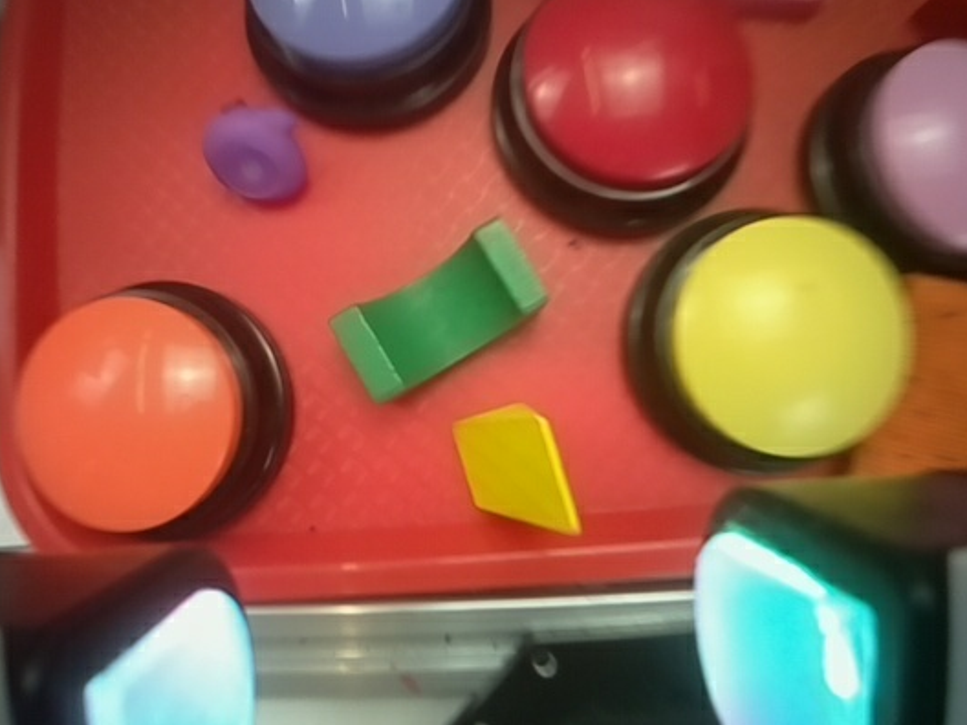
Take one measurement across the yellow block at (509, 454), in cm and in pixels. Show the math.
Actual span ≈ 3.3 cm
Endpoints: (496, 411), (531, 525)
Span in the image = √((531 − 496)² + (525 − 411)²) = 119 px
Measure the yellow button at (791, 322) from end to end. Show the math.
Actual span ≈ 7.1 cm
Endpoints: (791, 216), (791, 456)
Span in the image = 456 − 216 = 240 px
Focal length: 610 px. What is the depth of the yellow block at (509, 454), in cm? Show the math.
Distance from the camera = focal length × actual span / span in the image = 610 × 3.3 / 119 = 16.9 cm
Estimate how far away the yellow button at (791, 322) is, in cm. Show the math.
Distance from the camera = focal length × actual span / span in the image = 610 × 7.1 / 240 = 18.0 cm
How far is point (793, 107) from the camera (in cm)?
21.2
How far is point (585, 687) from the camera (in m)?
0.175
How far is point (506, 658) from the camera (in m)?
0.184
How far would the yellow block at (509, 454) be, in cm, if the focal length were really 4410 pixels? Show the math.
Distance from the camera = focal length × actual span / span in the image = 4410 × 3.3 / 119 = 122.3 cm
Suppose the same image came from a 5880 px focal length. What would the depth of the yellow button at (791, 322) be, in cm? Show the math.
Distance from the camera = focal length × actual span / span in the image = 5880 × 7.1 / 240 = 173.9 cm
